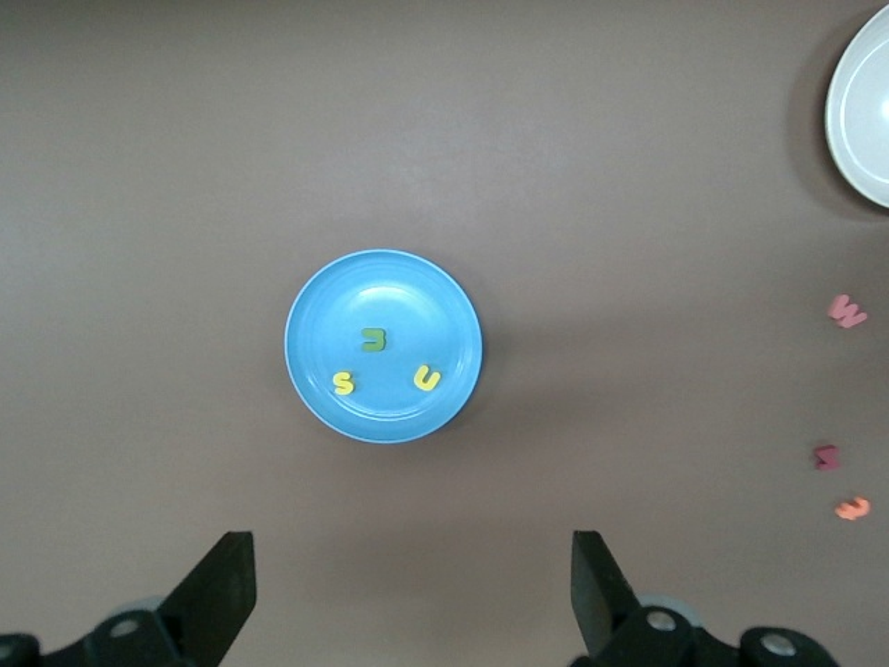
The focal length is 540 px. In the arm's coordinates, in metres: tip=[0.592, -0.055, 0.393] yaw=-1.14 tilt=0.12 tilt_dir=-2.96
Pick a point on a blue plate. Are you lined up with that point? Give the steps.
Blue plate: pixel (384, 332)
Spot straight below the gripper: (450, 321)
Error right in the image ≈ -0.069 m
Error up in the image ≈ -0.010 m
Image right, in the arm's axes = (cos(yaw), sin(yaw)) = (cos(-1.14), sin(-1.14)) = (0.418, -0.909)
Image up, in the arm's axes = (-sin(yaw), cos(yaw)) = (0.909, 0.418)
Move = error right * image right + error up * image up = -0.069 * (0.418, -0.909) + (-0.010) * (0.909, 0.418) = (-0.038, 0.059) m
Goal = tip + move = (0.592, -0.055) + (-0.038, 0.059) = (0.554, 0.004) m
Length of the move = sqrt((-0.038)^2 + 0.059^2) = 0.070 m
Lined up (within 0.02 m)? 0.070 >= 0.02, so no
